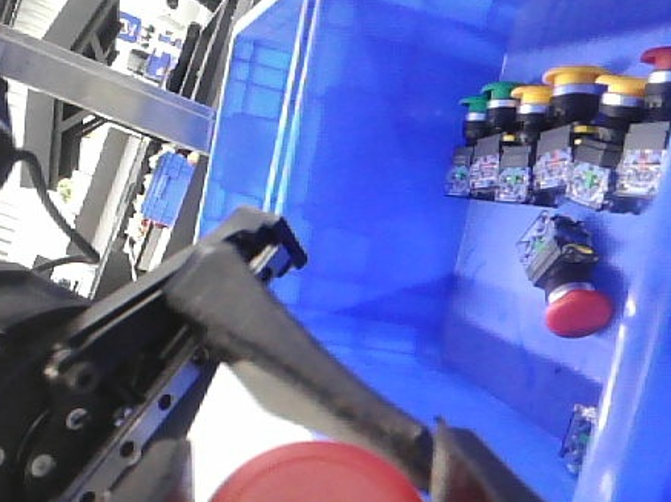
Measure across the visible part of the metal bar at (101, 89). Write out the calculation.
Real size ≈ 6.1 cm
Opposite edges: (93, 111), (110, 70)
Size in the image = √((110 − 93)² + (111 − 70)²) = 44 px
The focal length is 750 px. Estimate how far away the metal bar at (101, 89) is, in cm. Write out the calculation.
Depth = focal length × real size ÷ size in the image = 750 × 6.1 ÷ 44 = 104.0 cm
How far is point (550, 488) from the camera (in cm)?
41.3
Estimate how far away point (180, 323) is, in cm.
19.8
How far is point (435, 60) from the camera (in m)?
0.596
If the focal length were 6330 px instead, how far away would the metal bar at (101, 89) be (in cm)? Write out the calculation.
Depth = focal length × real size ÷ size in the image = 6330 × 6.1 ÷ 44 = 877.6 cm
